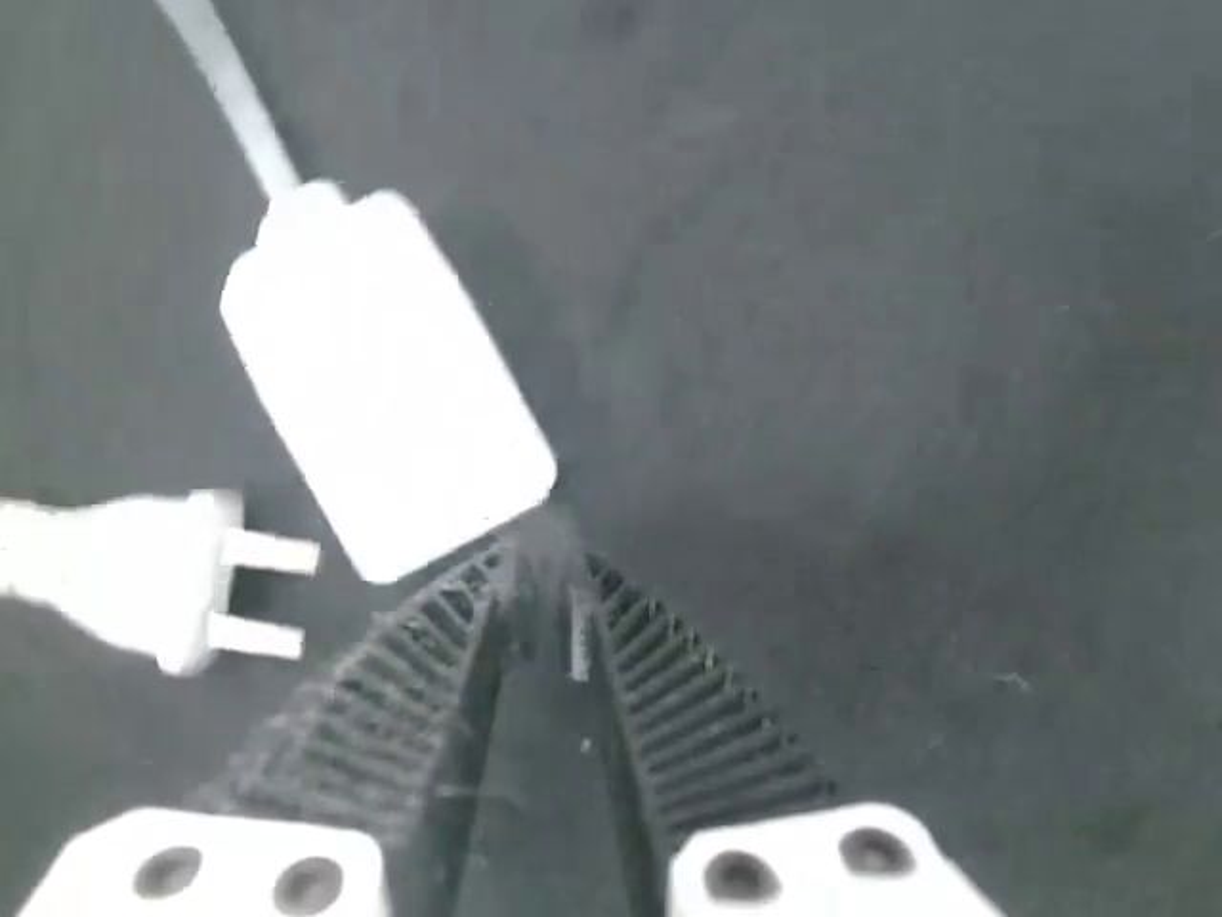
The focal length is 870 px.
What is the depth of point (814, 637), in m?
0.14
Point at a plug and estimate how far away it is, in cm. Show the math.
Pixel: (146, 572)
Endpoints: (160, 497), (160, 669)
Size in pixels = 669 − 497 = 172 px
Real size ≈ 2.7 cm
Depth = focal length × real size ÷ size in pixels = 870 × 2.7 ÷ 172 = 13.7 cm
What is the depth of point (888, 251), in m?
0.14
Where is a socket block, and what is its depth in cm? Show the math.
Pixel: (392, 384)
Endpoints: (224, 319), (417, 215)
Size in pixels = √((417 − 224)² + (319 − 215)²) = 219 px
Real size ≈ 3.4 cm
Depth = focal length × real size ÷ size in pixels = 870 × 3.4 ÷ 219 = 13.5 cm
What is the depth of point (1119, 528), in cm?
14.7
